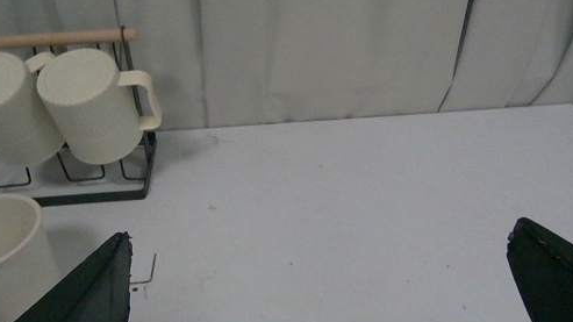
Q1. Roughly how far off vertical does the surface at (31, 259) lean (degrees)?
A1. 2°

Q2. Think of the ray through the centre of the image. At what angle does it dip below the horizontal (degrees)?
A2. 34°

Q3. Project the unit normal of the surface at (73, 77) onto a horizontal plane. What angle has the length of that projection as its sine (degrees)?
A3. 28°

